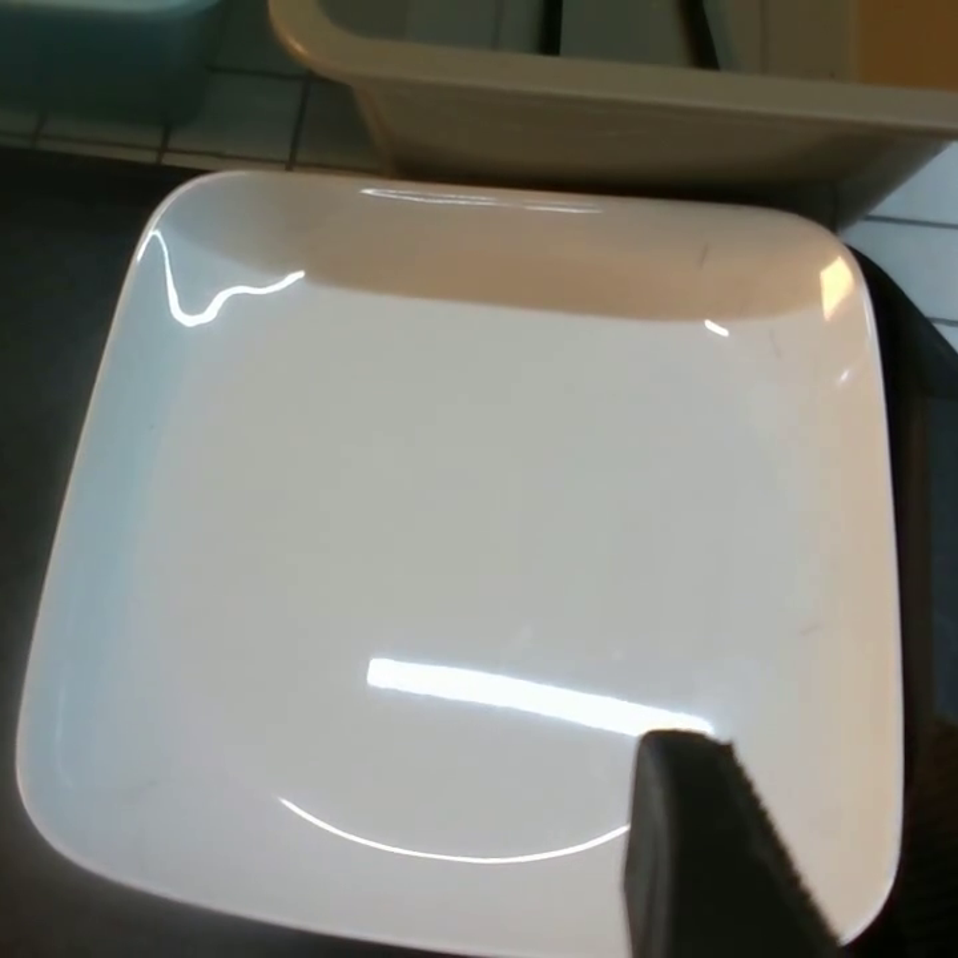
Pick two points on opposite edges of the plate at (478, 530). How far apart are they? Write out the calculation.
Actual size ≈ 24.7 cm
Opposite edges: (56, 539), (896, 603)
Apparent size = √((896 - 56)² + (603 - 539)²) = 842 px
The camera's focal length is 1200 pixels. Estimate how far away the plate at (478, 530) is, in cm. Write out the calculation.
Depth = focal length · actual size / apparent size = 1200 · 24.7 / 842 = 35.2 cm
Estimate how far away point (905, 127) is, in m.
0.329
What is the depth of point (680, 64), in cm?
45.0
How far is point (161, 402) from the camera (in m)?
0.390
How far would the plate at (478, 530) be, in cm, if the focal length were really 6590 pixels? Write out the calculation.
Depth = focal length · actual size / apparent size = 6590 · 24.7 / 842 = 193.3 cm
